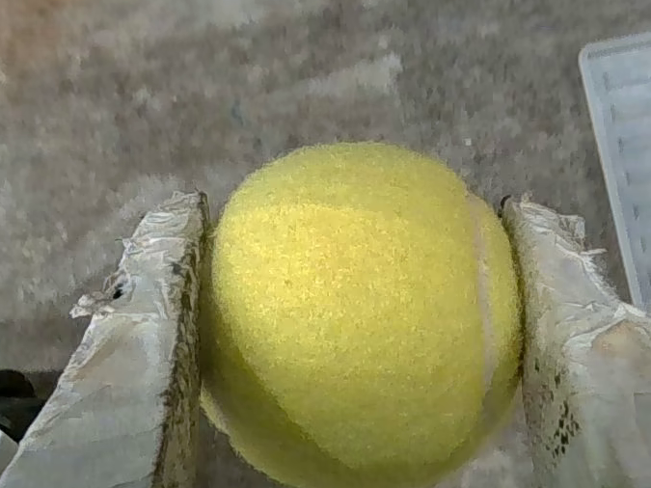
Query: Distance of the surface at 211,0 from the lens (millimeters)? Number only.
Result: 649
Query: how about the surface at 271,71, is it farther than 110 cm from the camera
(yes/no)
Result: No.
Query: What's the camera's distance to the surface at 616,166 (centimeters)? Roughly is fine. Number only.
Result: 62
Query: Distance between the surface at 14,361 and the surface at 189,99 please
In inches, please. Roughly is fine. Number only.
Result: 13
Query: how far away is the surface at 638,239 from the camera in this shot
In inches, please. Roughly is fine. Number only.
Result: 24
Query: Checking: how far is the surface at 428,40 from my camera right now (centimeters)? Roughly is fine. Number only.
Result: 63
